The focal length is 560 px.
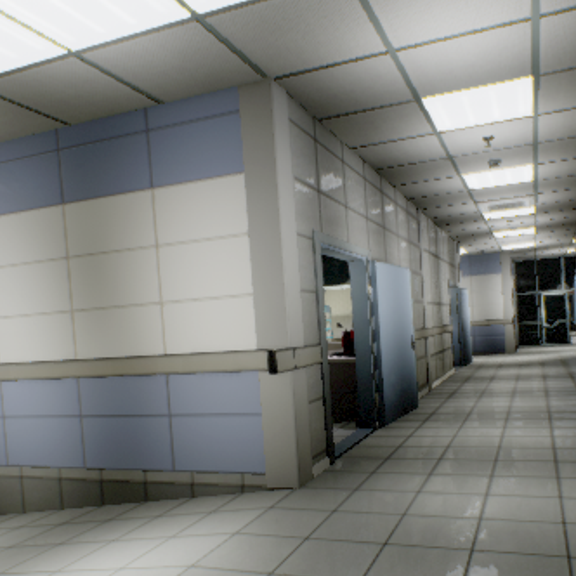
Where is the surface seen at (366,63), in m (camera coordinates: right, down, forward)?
(0.63, -1.69, 4.43)

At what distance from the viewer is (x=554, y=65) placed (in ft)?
14.9

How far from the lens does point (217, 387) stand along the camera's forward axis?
4760mm

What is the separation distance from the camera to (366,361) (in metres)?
6.61

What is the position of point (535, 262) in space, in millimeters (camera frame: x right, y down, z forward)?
(9239, -869, 20077)

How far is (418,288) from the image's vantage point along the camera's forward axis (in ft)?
31.5

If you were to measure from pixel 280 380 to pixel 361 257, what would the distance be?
2.54 metres

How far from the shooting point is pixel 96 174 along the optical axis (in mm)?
5374

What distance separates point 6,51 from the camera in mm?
4114

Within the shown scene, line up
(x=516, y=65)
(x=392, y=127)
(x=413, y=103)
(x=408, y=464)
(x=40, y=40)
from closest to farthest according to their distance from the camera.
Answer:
(x=40, y=40), (x=516, y=65), (x=408, y=464), (x=413, y=103), (x=392, y=127)

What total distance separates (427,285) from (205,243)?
6.53 metres

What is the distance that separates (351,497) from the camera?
13.2ft

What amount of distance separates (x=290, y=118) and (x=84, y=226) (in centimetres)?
215

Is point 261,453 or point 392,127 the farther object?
point 392,127

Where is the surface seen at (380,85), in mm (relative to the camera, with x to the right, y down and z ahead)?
(808, -1674, 4834)

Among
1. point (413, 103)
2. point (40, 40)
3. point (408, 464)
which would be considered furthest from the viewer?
point (413, 103)

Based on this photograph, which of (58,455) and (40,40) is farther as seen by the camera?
(58,455)

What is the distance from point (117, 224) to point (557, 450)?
455 cm

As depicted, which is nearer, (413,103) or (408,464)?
(408,464)

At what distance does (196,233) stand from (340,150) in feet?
7.02

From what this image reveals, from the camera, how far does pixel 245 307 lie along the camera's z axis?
4.68 metres

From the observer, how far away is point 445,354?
1178 centimetres

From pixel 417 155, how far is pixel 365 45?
284cm
